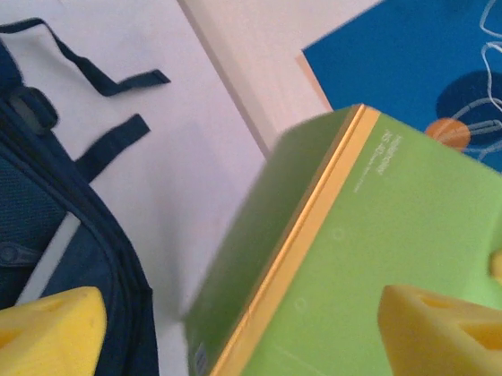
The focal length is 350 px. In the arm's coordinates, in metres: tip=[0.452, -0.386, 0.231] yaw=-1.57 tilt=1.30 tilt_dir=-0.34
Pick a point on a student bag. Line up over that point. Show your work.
Student bag: pixel (2, 200)
Spot straight below the gripper: left of the picture
Error right in the picture: about -0.035 m, after correcting for the viewing angle (in raw pixels, the point is right of the landing spot)
Error up in the picture: about 0.080 m
Picture right, in the arm's axes = (cos(yaw), sin(yaw)) = (cos(-1.57), sin(-1.57)) = (0.001, -1.000)
Picture up, in the arm's axes = (-sin(yaw), cos(yaw)) = (1.000, 0.001)
Move = error right * picture right + error up * picture up = -0.035 * (0.001, -1.000) + 0.080 * (1.000, 0.001) = (0.080, 0.035) m
Goal = tip + move = (0.452, -0.386) + (0.080, 0.035) = (0.532, -0.351) m
Distance to move = sqrt(0.080^2 + 0.035^2) = 0.087 m
Lined up before moving (within 0.02 m)? 0.087 >= 0.02, so no
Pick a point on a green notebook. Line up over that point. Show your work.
Green notebook: pixel (369, 245)
Spot straight below the gripper: left of the picture
Error right in the picture: about 0.121 m
Error up in the picture: about 0.067 m
Picture right, in the arm's axes = (cos(yaw), sin(yaw)) = (cos(-1.57), sin(-1.57)) = (0.001, -1.000)
Picture up, in the arm's axes = (-sin(yaw), cos(yaw)) = (1.000, 0.001)
Move = error right * picture right + error up * picture up = 0.121 * (0.001, -1.000) + 0.067 * (1.000, 0.001) = (0.067, -0.121) m
Goal = tip + move = (0.452, -0.386) + (0.067, -0.121) = (0.519, -0.507) m
Distance to move = sqrt(0.067^2 + (-0.121)^2) = 0.138 m
Lined up before moving (within 0.02 m)? 0.138 >= 0.02, so no
